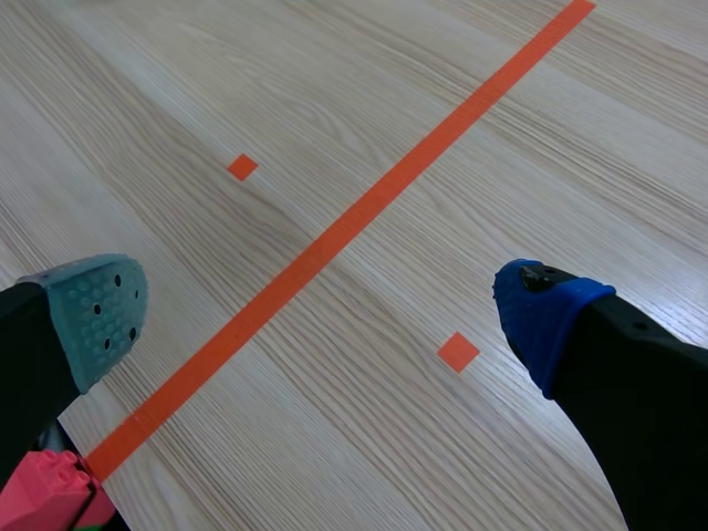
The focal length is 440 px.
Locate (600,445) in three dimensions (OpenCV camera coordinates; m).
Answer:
(0.045, 0.034, 0.081)

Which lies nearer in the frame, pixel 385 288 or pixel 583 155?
pixel 385 288

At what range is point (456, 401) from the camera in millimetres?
268

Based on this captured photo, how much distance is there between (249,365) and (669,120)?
0.370 meters

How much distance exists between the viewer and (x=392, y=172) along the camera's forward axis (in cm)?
33.8

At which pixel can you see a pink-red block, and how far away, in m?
(48, 499), 0.235 m

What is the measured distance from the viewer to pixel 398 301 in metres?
0.296

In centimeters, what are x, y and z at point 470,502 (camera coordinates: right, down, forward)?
(6.3, 13.7, 24.5)

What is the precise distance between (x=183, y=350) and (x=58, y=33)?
37.6 centimetres

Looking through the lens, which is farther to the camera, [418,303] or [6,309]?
[418,303]

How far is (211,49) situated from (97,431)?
1.122 ft

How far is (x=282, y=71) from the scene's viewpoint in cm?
39.0

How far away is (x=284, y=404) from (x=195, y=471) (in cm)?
6.7

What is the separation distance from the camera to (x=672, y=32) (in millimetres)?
373

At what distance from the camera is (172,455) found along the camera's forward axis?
0.876 ft

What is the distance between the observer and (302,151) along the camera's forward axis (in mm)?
353

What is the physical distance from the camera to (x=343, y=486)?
0.834ft

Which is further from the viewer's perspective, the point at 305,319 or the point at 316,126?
the point at 316,126
